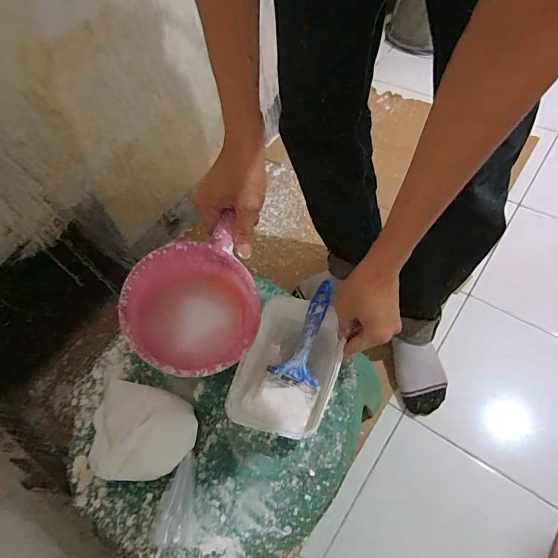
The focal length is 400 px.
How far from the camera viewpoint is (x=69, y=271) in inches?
32.48

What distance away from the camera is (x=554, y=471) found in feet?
2.14

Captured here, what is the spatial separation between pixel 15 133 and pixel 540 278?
1.07 m

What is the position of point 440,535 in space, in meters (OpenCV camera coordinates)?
(0.268, 0.426, 0.642)

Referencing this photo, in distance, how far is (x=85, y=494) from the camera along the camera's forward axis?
491mm

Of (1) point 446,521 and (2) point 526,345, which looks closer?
(1) point 446,521

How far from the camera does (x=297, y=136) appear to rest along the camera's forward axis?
612 mm

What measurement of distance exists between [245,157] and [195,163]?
22.38 inches

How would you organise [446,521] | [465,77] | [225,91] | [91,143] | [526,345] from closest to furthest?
1. [465,77]
2. [225,91]
3. [446,521]
4. [91,143]
5. [526,345]

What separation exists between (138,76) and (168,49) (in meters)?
0.08

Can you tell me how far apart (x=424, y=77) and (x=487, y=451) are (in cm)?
104.3

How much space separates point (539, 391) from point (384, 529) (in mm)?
401

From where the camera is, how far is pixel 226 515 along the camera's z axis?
0.46 metres

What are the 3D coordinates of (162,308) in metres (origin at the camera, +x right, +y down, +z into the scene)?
(-0.140, 0.036, 0.485)

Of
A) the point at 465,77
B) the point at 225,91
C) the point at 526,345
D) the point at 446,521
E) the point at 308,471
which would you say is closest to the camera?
the point at 465,77

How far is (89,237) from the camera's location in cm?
82.3

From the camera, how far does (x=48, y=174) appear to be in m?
0.69

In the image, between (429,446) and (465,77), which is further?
(429,446)

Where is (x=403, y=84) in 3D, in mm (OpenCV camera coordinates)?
(386, -596, 1218)

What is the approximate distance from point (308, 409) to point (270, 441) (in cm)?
6.4

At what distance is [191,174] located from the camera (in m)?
0.96

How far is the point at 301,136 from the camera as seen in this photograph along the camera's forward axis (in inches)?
24.04
